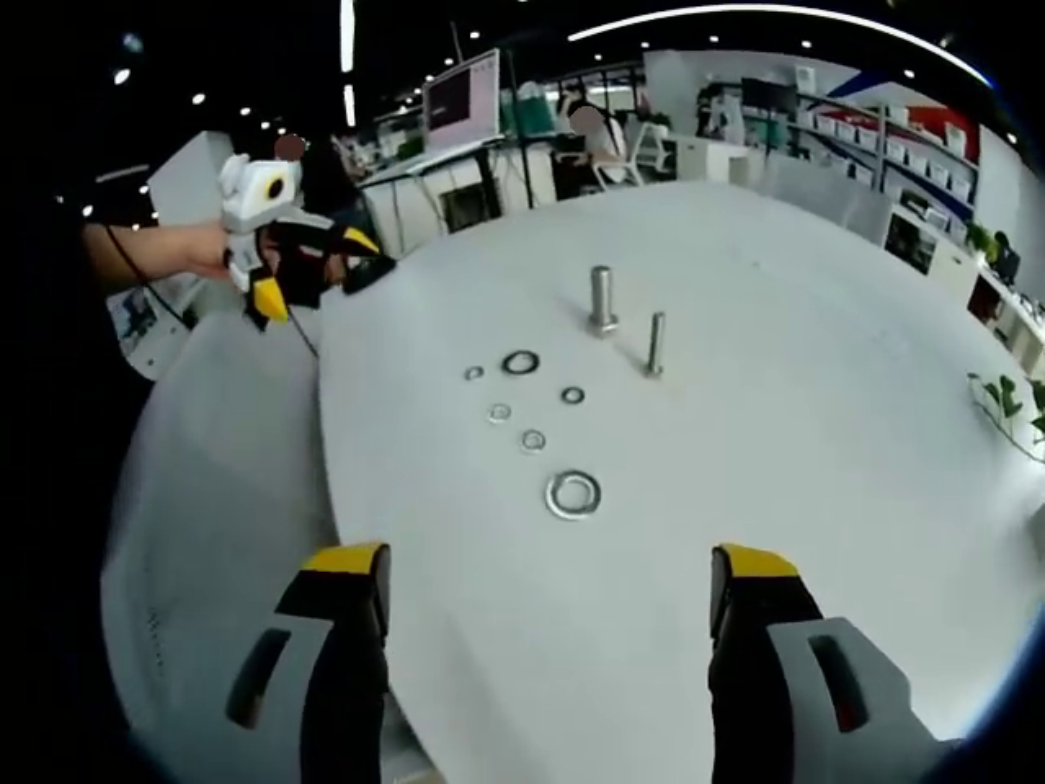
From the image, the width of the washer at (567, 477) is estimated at 1.4 inches.
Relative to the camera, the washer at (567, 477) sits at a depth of 8.6 inches.
